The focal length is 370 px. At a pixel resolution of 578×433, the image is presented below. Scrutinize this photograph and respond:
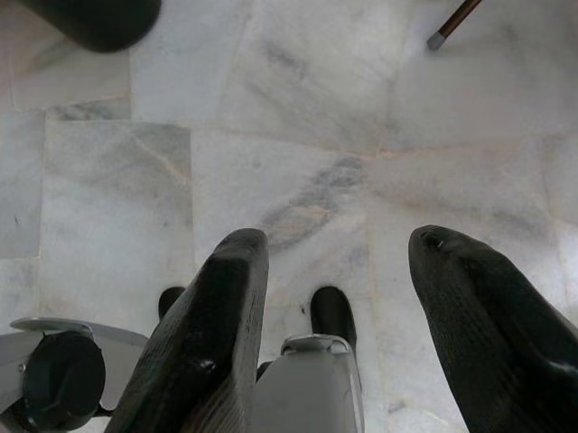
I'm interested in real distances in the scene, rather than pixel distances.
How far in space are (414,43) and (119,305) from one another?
2.526ft

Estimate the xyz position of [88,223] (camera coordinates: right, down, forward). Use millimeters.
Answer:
(-406, 21, 751)

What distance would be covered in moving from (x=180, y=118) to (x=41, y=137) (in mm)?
320

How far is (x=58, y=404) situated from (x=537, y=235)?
28.84 inches

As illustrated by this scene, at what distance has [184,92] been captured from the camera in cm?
75.0

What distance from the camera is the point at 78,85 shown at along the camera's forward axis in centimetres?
79.9

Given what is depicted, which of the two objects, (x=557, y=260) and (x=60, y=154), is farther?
(x=60, y=154)

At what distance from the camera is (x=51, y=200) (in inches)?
30.26

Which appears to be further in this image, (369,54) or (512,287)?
(369,54)

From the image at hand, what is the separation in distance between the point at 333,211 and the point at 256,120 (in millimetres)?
236

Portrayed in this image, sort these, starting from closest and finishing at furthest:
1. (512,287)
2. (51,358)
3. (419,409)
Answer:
(512,287) < (51,358) < (419,409)

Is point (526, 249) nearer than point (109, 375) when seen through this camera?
No

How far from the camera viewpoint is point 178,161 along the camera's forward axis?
73.7 centimetres

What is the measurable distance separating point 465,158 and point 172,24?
648mm

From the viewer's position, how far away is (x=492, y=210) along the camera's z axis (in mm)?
657

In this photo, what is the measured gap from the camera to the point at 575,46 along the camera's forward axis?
2.221 feet

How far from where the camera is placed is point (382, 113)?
0.693 metres

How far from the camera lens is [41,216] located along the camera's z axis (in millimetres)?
768

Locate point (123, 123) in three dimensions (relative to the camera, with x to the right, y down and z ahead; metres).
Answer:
(-0.341, -0.187, 0.764)

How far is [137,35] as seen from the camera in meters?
0.779

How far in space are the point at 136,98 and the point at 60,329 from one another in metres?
0.550

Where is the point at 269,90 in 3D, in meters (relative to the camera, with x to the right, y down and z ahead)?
(-0.035, -0.242, 0.726)

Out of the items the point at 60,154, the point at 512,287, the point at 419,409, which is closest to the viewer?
the point at 512,287
